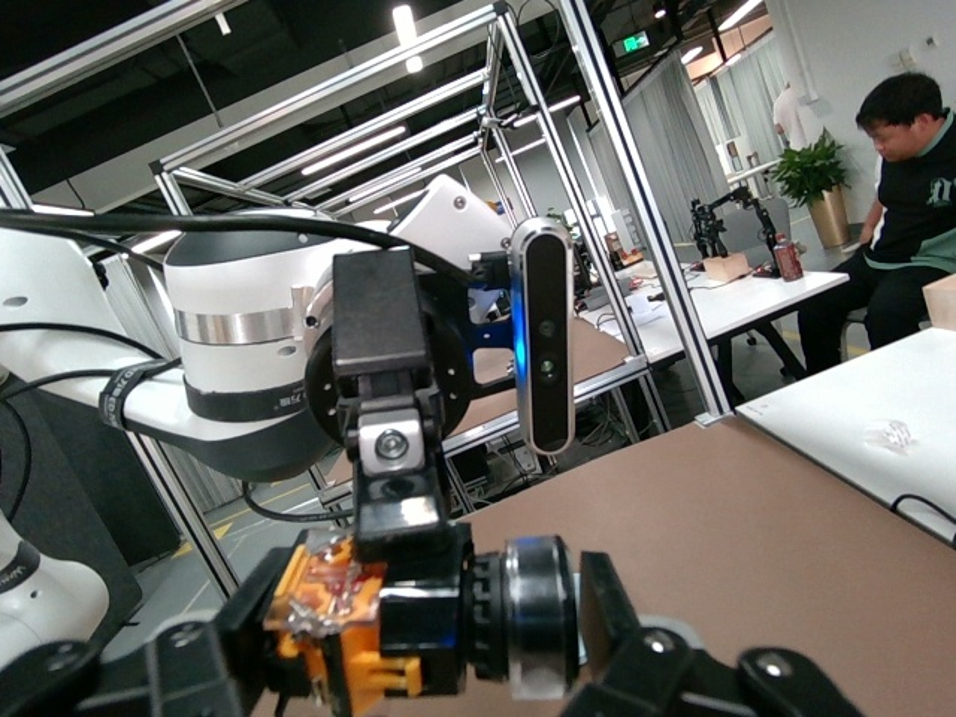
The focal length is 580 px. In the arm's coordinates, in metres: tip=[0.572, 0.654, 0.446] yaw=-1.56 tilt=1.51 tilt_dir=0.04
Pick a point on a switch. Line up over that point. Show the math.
Switch: at (525, 622)
Spot straight below the gripper: (443, 571)
Error right in the picture ≈ 0.024 m
Error up in the picture ≈ -0.041 m
Picture right, in the arm's axes = (cos(yaw), sin(yaw)) = (cos(-1.56), sin(-1.56)) = (0.011, -1.000)
Picture up, in the arm's axes = (-sin(yaw), cos(yaw)) = (1.000, 0.011)
Move = error right · picture right + error up · picture up = 0.024 · (0.011, -1.000) + (-0.041) · (1.000, 0.011) = (-0.041, -0.024) m
Target = tip + move = (0.572, 0.654) + (-0.041, -0.024) = (0.531, 0.630) m
Distance to move = √((-0.041)² + (-0.024)²) = 0.048 m
Lined up before the move (within 0.02 m)? 0.048 ≥ 0.02, so no
